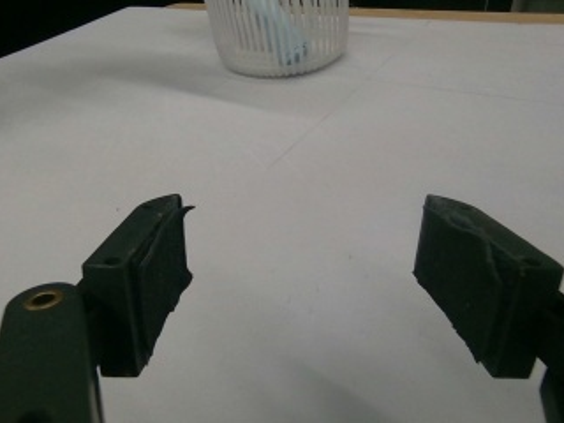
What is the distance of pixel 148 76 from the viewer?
37.9cm

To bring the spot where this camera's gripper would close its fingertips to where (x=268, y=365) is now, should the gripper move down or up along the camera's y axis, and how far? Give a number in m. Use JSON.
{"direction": "down", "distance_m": 0.051}

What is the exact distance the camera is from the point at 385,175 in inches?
8.45

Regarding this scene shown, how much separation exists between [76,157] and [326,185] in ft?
0.617

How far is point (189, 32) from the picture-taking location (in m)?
0.477

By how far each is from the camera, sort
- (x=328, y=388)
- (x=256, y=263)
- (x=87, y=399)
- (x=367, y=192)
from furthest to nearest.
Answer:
1. (x=367, y=192)
2. (x=256, y=263)
3. (x=328, y=388)
4. (x=87, y=399)

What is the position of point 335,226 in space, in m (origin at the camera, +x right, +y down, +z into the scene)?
(0.026, 0.007, 0.190)

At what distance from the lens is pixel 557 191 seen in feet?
0.617

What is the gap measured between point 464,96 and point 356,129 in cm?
8.3

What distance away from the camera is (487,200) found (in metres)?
0.191

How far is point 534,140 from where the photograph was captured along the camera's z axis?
0.725 feet

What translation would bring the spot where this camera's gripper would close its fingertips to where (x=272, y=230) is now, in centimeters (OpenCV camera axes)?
(-1.0, 0.3, 8.1)

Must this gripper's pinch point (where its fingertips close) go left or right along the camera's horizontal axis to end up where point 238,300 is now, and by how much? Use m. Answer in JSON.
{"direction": "left", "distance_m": 0.024}

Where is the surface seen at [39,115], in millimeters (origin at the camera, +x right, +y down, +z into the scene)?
(-222, -88, 343)

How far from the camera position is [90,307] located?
68 mm

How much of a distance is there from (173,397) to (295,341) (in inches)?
1.92

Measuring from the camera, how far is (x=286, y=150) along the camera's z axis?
0.246 m

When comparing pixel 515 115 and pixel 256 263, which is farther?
pixel 515 115

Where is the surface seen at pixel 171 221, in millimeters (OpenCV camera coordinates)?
(-25, 2, 87)

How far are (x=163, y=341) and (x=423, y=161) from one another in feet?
0.545

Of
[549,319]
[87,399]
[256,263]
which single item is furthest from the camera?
[256,263]

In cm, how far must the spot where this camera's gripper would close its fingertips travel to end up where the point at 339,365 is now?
5.7

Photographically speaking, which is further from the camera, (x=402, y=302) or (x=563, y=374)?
(x=402, y=302)

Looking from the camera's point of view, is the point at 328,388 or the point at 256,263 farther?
the point at 256,263

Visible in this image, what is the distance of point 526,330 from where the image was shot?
0.070 metres

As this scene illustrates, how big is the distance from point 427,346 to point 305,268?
0.058m

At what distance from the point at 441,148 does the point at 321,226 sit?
9.3 centimetres
